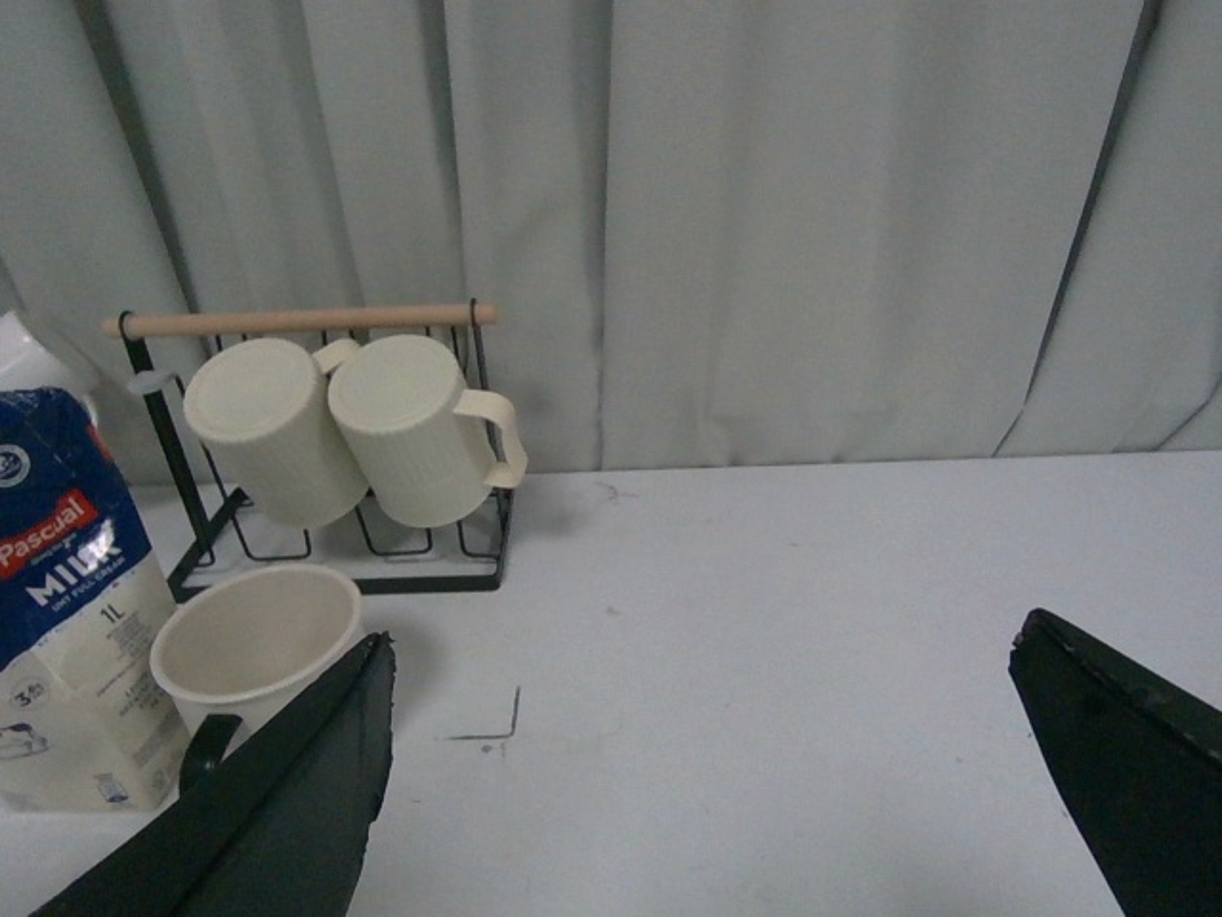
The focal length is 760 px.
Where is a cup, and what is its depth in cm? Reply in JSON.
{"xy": [405, 409], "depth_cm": 41.4}
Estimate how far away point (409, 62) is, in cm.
44.8
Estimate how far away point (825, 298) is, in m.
0.547
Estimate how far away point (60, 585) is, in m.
0.317
